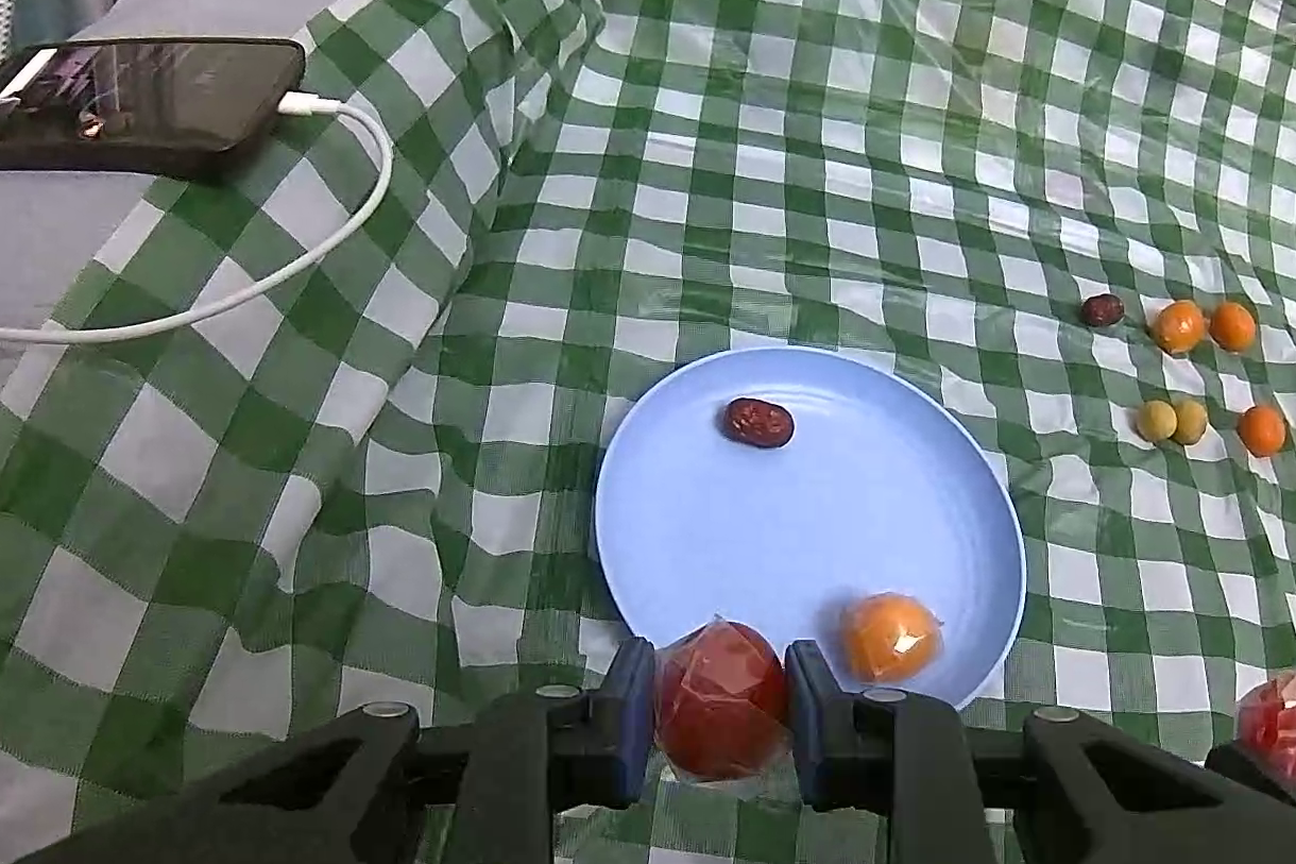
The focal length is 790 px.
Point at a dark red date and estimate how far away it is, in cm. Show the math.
Location: (760, 422)
Opposite edges: (721, 413), (793, 433)
Span in pixels = sqrt((793 - 721)**2 + (433 - 413)**2) = 75 px
True span ~ 3.5 cm
Depth = focal length * true span / span in pixels = 790 * 3.5 / 75 = 36.9 cm
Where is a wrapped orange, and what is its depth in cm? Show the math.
Location: (892, 650)
Opposite edges: (839, 644), (942, 633)
Span in pixels = sqrt((942 - 839)**2 + (644 - 633)**2) = 104 px
True span ~ 4.3 cm
Depth = focal length * true span / span in pixels = 790 * 4.3 / 104 = 32.7 cm
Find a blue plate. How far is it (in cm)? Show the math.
Location: (802, 534)
Opposite edges: (600, 466), (1027, 561)
Span in pixels = sqrt((1027 - 600)**2 + (561 - 466)**2) = 437 px
True span ~ 19.8 cm
Depth = focal length * true span / span in pixels = 790 * 19.8 / 437 = 35.8 cm
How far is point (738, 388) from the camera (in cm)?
38.4
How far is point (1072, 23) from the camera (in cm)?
51.2
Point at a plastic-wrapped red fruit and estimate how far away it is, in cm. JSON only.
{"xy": [722, 714], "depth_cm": 13.0}
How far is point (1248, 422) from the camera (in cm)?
44.7
